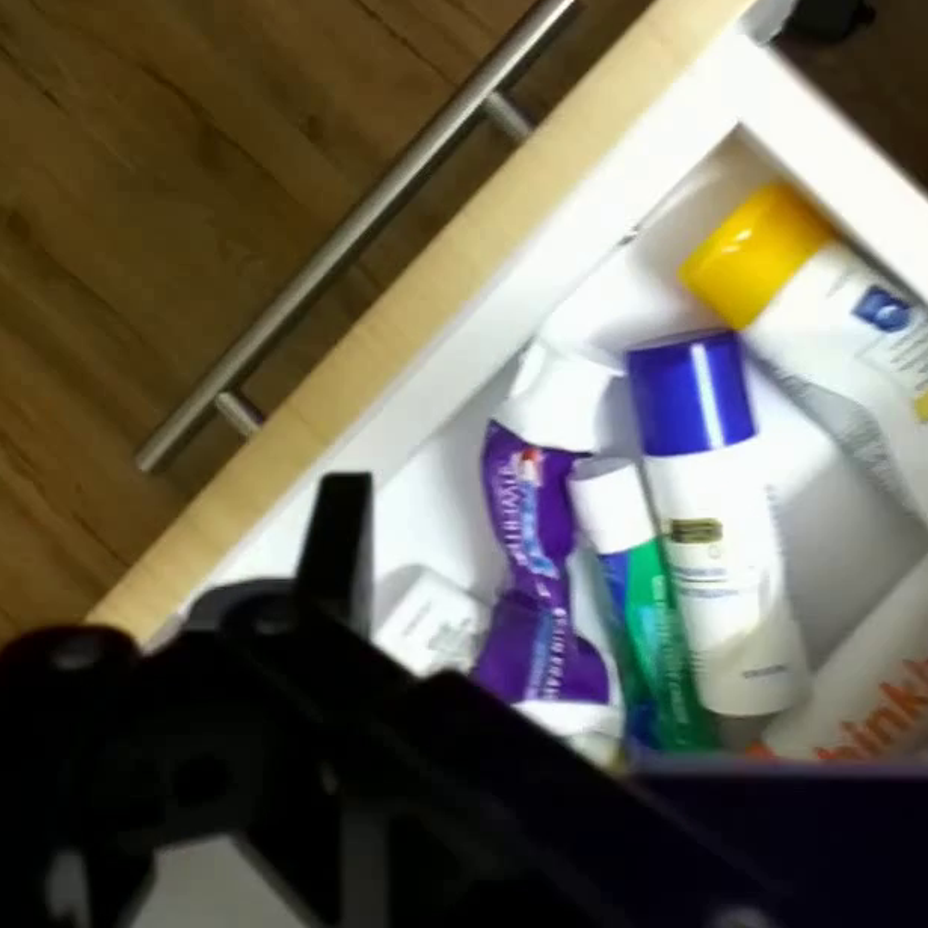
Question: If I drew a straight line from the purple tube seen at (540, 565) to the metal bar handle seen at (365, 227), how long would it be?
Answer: 127 mm

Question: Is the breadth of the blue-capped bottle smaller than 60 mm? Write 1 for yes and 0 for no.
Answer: 1

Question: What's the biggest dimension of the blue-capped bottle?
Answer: 127 mm

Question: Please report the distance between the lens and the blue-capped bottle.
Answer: 350 mm

